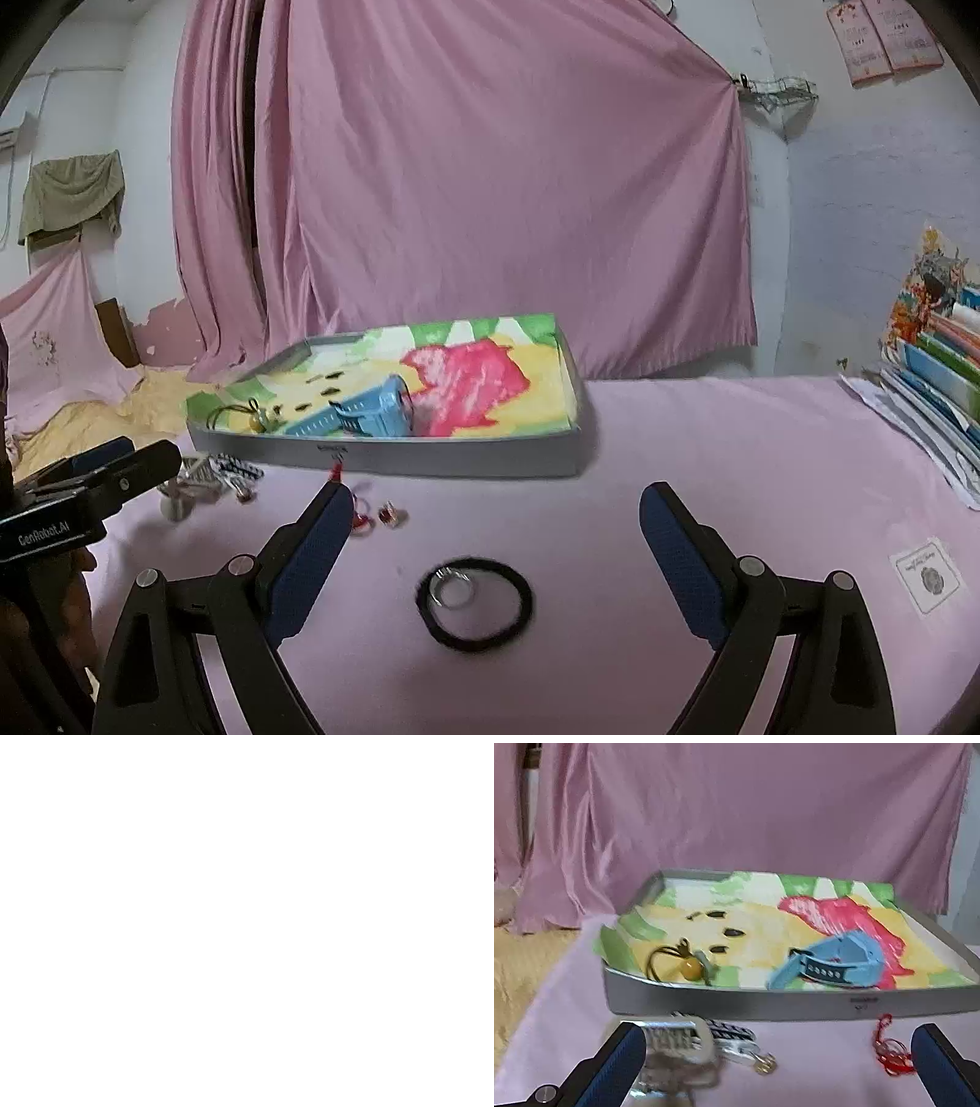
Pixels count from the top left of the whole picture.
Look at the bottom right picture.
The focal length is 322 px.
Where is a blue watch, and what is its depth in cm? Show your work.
Location: (831, 965)
Edge pixels: (786, 960), (885, 959)
Apparent size = √((885 - 786)² + (960 - 959)²) = 99 px
Real size ≈ 8.4 cm
Depth = focal length × real size / apparent size = 322 × 8.4 / 99 = 27.3 cm
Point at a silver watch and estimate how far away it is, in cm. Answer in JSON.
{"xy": [686, 1041], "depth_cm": 16.1}
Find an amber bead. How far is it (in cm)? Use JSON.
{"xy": [690, 965], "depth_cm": 24.4}
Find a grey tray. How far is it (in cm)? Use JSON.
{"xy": [800, 1007], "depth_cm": 21.7}
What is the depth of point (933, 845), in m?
1.139
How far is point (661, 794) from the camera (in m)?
0.863
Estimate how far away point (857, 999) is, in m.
0.219
